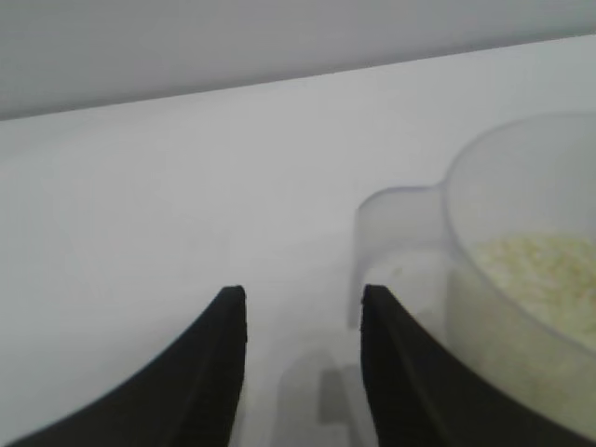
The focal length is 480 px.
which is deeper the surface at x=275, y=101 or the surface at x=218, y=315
The surface at x=275, y=101 is the farther one.
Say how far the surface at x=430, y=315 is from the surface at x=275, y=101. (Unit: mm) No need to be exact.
My estimate is 182 mm.
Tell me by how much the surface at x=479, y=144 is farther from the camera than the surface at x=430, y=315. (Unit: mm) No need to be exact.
Just about 83 mm.
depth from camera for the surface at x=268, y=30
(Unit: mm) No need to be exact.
The surface at x=268, y=30 sits about 314 mm away.
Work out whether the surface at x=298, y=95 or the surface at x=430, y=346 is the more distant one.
It would be the surface at x=298, y=95.
